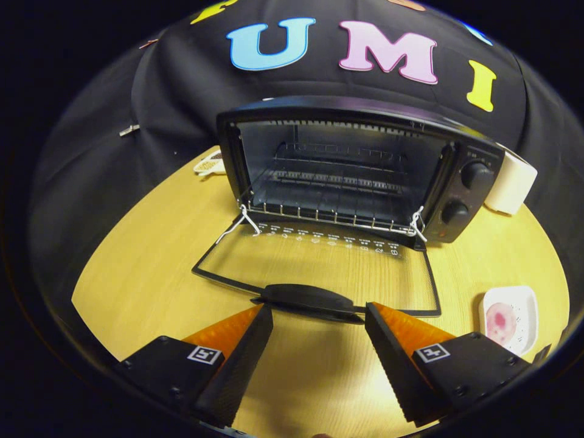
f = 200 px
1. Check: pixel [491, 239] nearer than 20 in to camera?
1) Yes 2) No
1) Yes
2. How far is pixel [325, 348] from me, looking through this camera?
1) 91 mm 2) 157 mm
2) 157 mm
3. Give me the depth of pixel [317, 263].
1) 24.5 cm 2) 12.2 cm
1) 24.5 cm
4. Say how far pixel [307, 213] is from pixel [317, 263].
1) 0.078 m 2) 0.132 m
1) 0.078 m
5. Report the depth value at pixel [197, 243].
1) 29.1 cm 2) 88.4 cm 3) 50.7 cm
1) 29.1 cm
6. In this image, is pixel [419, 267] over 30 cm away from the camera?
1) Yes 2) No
2) No
